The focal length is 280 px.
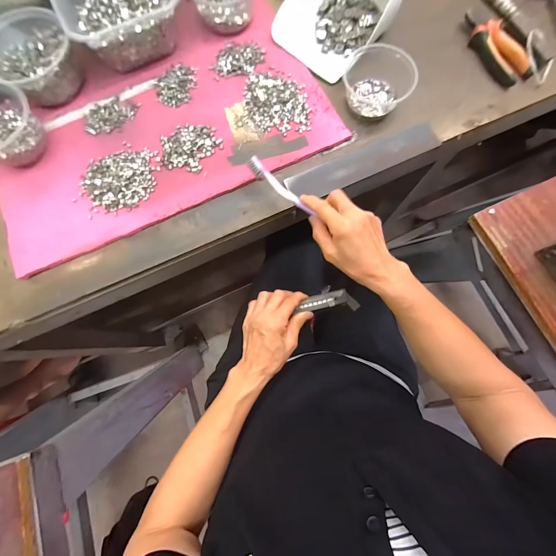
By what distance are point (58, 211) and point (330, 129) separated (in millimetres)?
427

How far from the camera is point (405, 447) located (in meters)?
0.237

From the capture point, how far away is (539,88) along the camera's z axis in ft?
1.474

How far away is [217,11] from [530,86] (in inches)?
20.56

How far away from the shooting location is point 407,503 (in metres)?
0.185

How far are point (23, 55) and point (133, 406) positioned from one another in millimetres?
675

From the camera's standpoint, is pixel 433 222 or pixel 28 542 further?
pixel 433 222

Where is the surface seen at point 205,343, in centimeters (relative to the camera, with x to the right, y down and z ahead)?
(-27.4, 24.8, 104.5)

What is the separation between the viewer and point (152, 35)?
420mm

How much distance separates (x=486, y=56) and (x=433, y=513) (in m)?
0.633

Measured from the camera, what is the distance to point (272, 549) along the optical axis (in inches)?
7.07

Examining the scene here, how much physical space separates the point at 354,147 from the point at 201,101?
10.11 inches

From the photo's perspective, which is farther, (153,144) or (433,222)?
(433,222)

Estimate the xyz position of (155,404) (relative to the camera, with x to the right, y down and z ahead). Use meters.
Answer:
(-0.313, 0.322, 0.705)

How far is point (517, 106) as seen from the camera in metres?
0.443

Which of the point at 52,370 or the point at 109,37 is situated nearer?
the point at 109,37

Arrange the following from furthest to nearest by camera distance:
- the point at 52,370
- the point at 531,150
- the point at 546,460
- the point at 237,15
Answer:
the point at 531,150
the point at 52,370
the point at 237,15
the point at 546,460

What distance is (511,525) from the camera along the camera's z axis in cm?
17.4

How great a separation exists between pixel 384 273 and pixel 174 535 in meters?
0.356

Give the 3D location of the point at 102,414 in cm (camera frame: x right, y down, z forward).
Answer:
(-34.6, 27.0, 54.5)

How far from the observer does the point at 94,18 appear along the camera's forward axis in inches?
17.57

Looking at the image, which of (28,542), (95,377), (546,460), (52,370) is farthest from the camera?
(95,377)

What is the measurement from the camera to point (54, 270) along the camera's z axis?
398 millimetres
